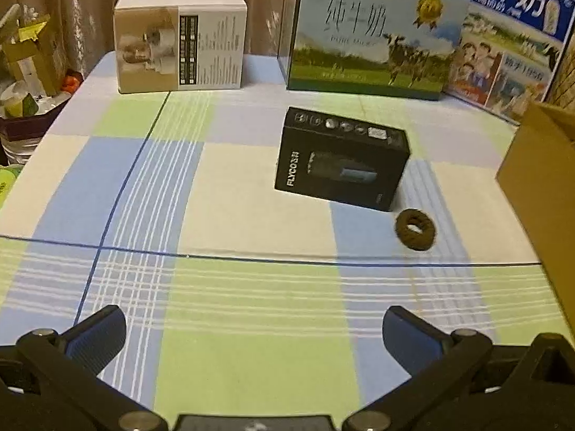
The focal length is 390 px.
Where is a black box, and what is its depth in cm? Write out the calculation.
Position in the image: (342, 159)
Edges: (280, 147), (403, 173)
Span in pixels = √((403 - 280)² + (173 - 147)²) = 126 px
Real span ≈ 12.6 cm
Distance from the camera = focal length · real span / span in pixels = 390 · 12.6 / 126 = 39.0 cm
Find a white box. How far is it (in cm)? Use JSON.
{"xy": [181, 40], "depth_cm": 50.2}
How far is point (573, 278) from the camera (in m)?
0.308
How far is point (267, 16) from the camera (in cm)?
139.5
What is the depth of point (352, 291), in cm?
33.5
